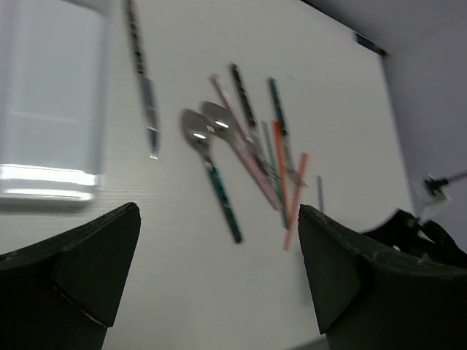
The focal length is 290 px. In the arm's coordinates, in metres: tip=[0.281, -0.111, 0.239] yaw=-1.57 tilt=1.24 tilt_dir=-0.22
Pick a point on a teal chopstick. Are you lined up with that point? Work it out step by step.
Teal chopstick: pixel (263, 123)
Where the gripper would land if lowered vertically: (120, 239)
Offset right in the image ~ 0.220 m
Offset up in the image ~ 0.210 m
Image right, in the arm's axes = (cos(yaw), sin(yaw)) = (cos(-1.57), sin(-1.57)) = (0.001, -1.000)
Image up, in the arm's axes = (-sin(yaw), cos(yaw)) = (1.000, 0.001)
Move = offset right * image right + offset up * image up = 0.220 * (0.001, -1.000) + 0.210 * (1.000, 0.001) = (0.210, -0.220) m
New position = tip + move = (0.281, -0.111) + (0.210, -0.220) = (0.491, -0.331) m
Distance to move = sqrt(0.210**2 + (-0.220)**2) = 0.304 m
Lined up (within 0.02 m)? 0.304 >= 0.02, so no
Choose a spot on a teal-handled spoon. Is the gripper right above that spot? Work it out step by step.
Teal-handled spoon: pixel (195, 129)
Where the gripper would land if lowered vertically: (120, 239)
Offset right in the image ~ 0.086 m
Offset up in the image ~ 0.160 m
Image right, in the arm's axes = (cos(yaw), sin(yaw)) = (cos(-1.57), sin(-1.57)) = (0.001, -1.000)
Image up, in the arm's axes = (-sin(yaw), cos(yaw)) = (1.000, 0.001)
Move = offset right * image right + offset up * image up = 0.086 * (0.001, -1.000) + 0.160 * (1.000, 0.001) = (0.160, -0.086) m
New position = tip + move = (0.281, -0.111) + (0.160, -0.086) = (0.441, -0.197) m
Distance to move = sqrt(0.160**2 + (-0.086)**2) = 0.182 m
Lined up (within 0.02 m)? 0.182 >= 0.02, so no
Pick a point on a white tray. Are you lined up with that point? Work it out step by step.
White tray: pixel (54, 40)
Where the gripper would land if lowered vertically: (120, 239)
Offset right in the image ~ -0.104 m
Offset up in the image ~ 0.230 m
Image right, in the arm's axes = (cos(yaw), sin(yaw)) = (cos(-1.57), sin(-1.57)) = (0.001, -1.000)
Image up, in the arm's axes = (-sin(yaw), cos(yaw)) = (1.000, 0.001)
Move = offset right * image right + offset up * image up = -0.104 * (0.001, -1.000) + 0.230 * (1.000, 0.001) = (0.230, 0.104) m
New position = tip + move = (0.281, -0.111) + (0.230, 0.104) = (0.511, -0.007) m
Distance to move = sqrt(0.230**2 + 0.104**2) = 0.252 m
Lined up (within 0.02 m)? 0.252 >= 0.02, so no
